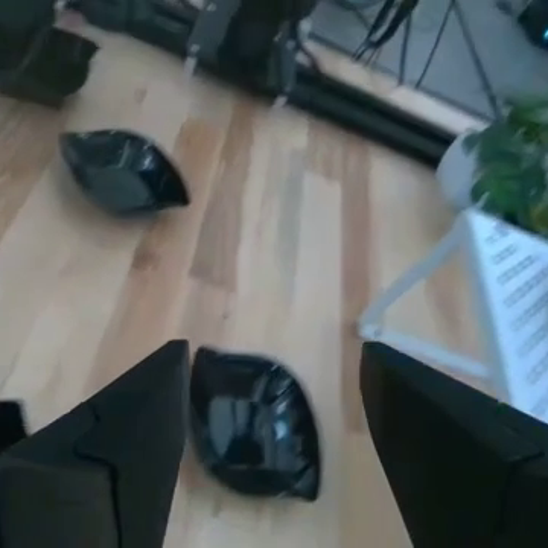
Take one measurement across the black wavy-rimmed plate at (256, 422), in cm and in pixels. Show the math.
Physical span ≈ 8.4 cm
Edges: (249, 493), (262, 357)
Span in the image = sqrt((262 - 249)^2 + (493 - 357)^2) = 137 px
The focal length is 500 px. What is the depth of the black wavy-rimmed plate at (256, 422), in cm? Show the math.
Distance from the camera = focal length * physical span / span in the image = 500 * 8.4 / 137 = 30.7 cm
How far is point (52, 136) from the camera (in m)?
0.409
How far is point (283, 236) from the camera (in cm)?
44.3
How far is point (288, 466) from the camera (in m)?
0.293
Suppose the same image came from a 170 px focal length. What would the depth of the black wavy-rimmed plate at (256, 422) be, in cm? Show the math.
Distance from the camera = focal length * physical span / span in the image = 170 * 8.4 / 137 = 10.4 cm
